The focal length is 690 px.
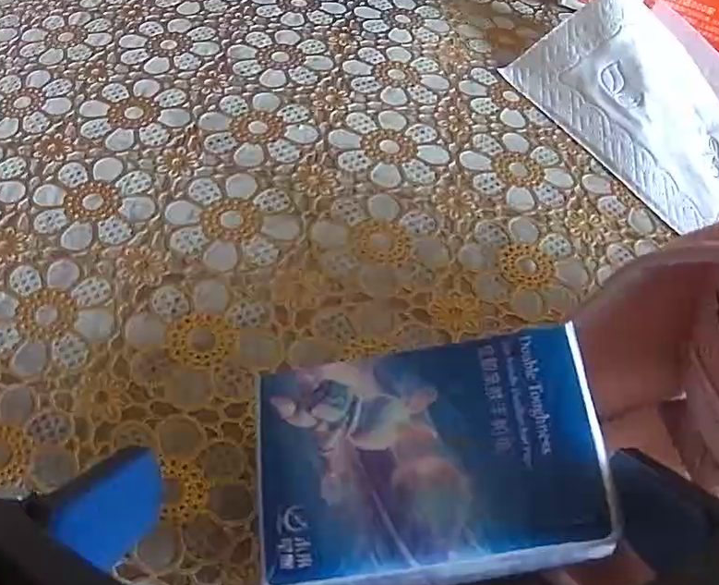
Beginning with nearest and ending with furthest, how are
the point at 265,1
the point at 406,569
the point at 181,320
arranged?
the point at 406,569, the point at 181,320, the point at 265,1

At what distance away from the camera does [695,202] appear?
0.24 m

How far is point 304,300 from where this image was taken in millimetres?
197

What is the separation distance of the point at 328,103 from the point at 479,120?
2.28 inches

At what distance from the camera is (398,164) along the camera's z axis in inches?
9.25

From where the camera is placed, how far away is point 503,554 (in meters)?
0.12

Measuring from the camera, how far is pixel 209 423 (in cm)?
17.2

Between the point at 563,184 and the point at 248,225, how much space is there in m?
0.11

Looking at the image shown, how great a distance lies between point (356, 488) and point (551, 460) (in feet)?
0.13

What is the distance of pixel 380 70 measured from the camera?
265mm

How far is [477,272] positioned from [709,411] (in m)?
0.08

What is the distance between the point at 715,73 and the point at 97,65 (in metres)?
0.27

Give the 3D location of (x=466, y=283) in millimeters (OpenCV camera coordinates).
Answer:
(33, -3, 208)

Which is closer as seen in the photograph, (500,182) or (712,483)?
(712,483)

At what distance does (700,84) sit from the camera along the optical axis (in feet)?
0.87

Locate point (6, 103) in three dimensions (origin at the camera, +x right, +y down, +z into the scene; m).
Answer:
(-0.135, -0.071, 0.231)

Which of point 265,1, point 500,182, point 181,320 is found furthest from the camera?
point 265,1

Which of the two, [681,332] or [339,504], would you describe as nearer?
[339,504]

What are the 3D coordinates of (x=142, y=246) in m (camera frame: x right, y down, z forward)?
(-0.066, -0.014, 0.201)

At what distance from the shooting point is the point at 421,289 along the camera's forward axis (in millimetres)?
205

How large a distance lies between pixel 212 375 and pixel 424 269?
7.2cm

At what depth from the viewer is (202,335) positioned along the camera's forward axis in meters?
0.19

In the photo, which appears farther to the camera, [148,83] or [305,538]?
[148,83]
